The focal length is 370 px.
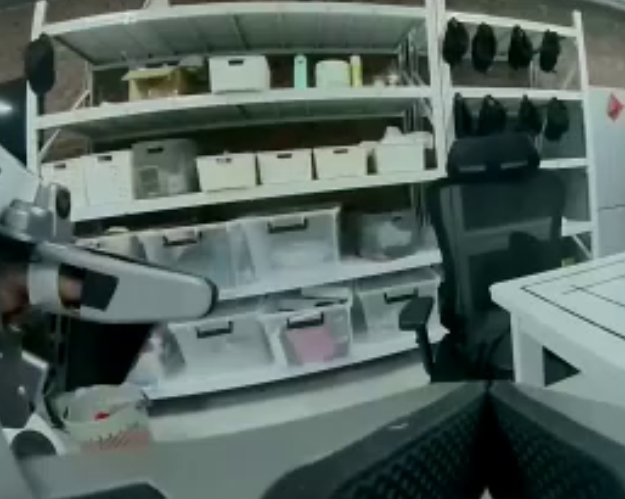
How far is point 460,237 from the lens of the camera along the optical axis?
4.091 feet

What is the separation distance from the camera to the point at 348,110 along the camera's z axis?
213.5cm

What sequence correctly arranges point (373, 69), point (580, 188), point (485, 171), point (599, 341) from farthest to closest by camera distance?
point (373, 69) → point (580, 188) → point (485, 171) → point (599, 341)

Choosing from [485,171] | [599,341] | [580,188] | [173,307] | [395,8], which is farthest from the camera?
[580,188]

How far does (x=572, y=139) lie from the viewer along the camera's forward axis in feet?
6.073

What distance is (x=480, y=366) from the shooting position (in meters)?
0.956

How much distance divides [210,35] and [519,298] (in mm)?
2095

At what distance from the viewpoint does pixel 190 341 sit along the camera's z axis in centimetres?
198.0

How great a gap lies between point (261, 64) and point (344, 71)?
1.600 feet

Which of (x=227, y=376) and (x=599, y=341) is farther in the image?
(x=227, y=376)

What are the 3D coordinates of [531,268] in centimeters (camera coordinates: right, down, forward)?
(75.0, 8.8, 114.0)

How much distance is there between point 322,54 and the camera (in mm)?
2265

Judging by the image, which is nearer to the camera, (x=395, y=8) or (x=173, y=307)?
(x=173, y=307)

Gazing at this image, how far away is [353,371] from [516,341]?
1.492m

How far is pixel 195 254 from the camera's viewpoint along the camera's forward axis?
5.969 ft

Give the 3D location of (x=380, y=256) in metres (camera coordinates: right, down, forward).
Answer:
(0.329, 0.039, 1.852)

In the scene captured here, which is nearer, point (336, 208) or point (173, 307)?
point (173, 307)

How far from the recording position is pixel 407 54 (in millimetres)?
2215

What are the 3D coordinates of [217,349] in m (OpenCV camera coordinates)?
(-0.485, 0.488, 1.979)

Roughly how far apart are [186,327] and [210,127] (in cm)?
113.7

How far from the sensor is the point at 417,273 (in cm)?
190.5

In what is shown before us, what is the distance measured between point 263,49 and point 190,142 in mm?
808

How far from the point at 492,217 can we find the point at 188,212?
1711 millimetres
